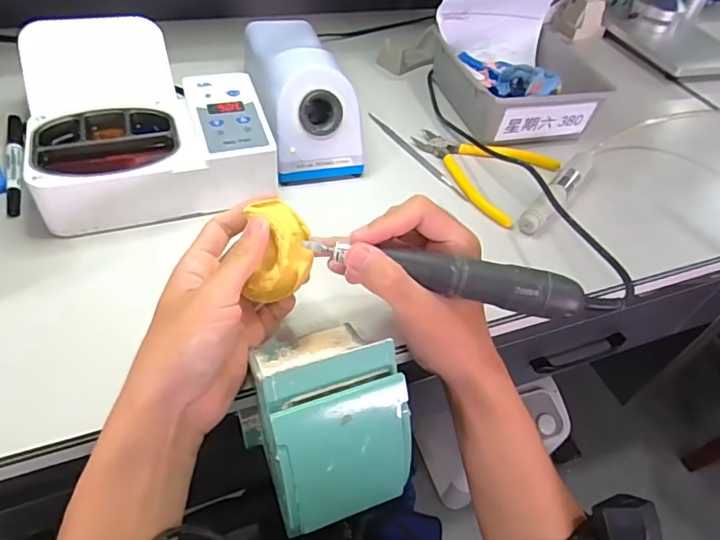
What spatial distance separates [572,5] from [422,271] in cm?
72.5

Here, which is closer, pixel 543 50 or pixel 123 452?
pixel 123 452

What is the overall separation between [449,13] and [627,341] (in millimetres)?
438

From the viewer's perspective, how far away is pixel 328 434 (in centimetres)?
25.7

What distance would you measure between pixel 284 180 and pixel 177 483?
275mm

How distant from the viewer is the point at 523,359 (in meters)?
0.541

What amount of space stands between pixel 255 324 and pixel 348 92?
23.8cm

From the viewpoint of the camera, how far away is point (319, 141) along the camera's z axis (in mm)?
448

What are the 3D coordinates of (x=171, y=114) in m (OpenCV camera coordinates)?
(-0.163, -0.135, 0.428)

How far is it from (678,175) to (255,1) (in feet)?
1.999

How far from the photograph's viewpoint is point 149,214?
0.406 metres

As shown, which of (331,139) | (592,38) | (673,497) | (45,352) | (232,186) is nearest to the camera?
(45,352)

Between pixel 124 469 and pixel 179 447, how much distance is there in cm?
2.9

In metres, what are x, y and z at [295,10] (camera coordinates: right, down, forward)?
(-0.099, -0.399, 0.756)

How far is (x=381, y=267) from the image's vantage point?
0.278 meters

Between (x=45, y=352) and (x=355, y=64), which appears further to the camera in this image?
(x=355, y=64)

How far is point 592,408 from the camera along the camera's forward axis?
1.240 metres

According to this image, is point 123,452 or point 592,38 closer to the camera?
point 123,452

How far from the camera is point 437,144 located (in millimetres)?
523

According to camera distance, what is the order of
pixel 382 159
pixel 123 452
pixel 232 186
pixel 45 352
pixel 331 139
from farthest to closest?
pixel 382 159
pixel 331 139
pixel 232 186
pixel 45 352
pixel 123 452

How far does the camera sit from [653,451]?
1218mm

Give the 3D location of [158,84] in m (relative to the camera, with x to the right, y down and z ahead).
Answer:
(-0.195, -0.180, 0.477)

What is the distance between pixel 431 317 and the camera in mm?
293
